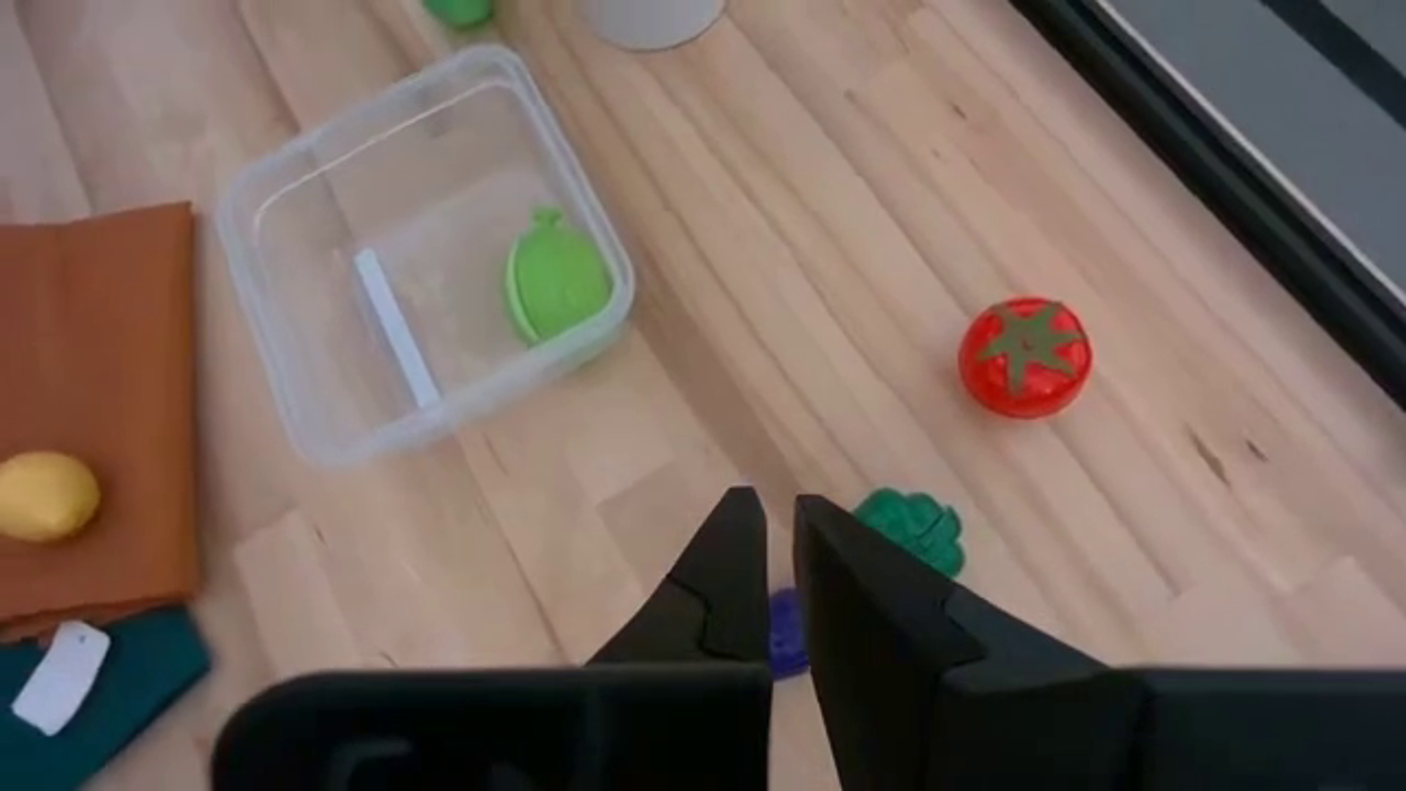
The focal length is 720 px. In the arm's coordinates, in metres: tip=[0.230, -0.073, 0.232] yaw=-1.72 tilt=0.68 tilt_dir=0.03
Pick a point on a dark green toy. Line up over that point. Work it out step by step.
Dark green toy: at (910, 517)
Where the gripper would land: (794, 596)
Gap right in the picture: about 0.048 m
Gap up in the picture: about 0.029 m
Picture right, in the arm's axes = (cos(yaw), sin(yaw)) = (cos(-1.72), sin(-1.72)) = (-0.149, -0.989)
Picture up, in the arm's axes = (-sin(yaw), cos(yaw)) = (0.989, -0.149)
Move = gap right * picture right + gap up * picture up = 0.048 * (-0.149, -0.989) + 0.029 * (0.989, -0.149) = (0.022, -0.052) m
Goal = tip + move = (0.230, -0.073) + (0.022, -0.052) = (0.252, -0.125) m
Distance to move = sqrt(0.022^2 + (-0.052)^2) = 0.056 m
Lined up already (within 0.02 m)? 0.056 >= 0.02, so no
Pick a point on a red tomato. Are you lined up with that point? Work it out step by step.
Red tomato: at (1027, 354)
Where the gripper would land: (794, 596)
Gap right in the picture: about 0.103 m
Gap up in the picture: about 0.097 m
Picture right, in the arm's axes = (cos(yaw), sin(yaw)) = (cos(-1.72), sin(-1.72)) = (-0.149, -0.989)
Picture up, in the arm's axes = (-sin(yaw), cos(yaw)) = (0.989, -0.149)
Move = gap right * picture right + gap up * picture up = 0.103 * (-0.149, -0.989) + 0.097 * (0.989, -0.149) = (0.081, -0.116) m
Goal = tip + move = (0.230, -0.073) + (0.081, -0.116) = (0.311, -0.189) m
Distance to move = sqrt(0.081^2 + (-0.116)^2) = 0.141 m
Lined up (within 0.02 m)? 0.141 >= 0.02, so no
